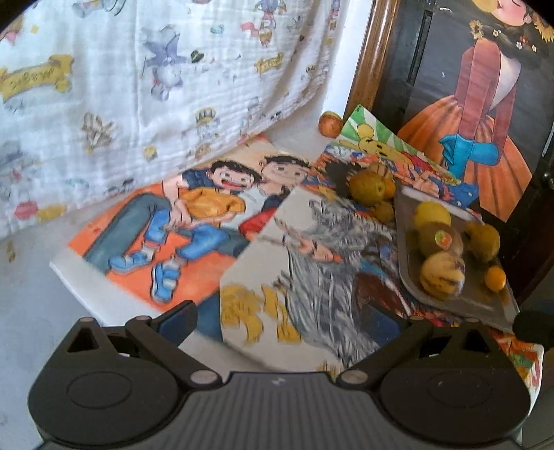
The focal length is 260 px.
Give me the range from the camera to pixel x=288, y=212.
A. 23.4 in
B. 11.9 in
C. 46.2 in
B
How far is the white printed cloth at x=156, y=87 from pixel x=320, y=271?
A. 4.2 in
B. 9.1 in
B
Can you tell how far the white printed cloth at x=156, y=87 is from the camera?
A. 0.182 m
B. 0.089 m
A
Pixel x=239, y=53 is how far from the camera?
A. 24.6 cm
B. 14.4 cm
A
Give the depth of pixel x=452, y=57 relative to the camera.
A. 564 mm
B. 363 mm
A
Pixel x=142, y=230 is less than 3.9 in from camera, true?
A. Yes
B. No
B
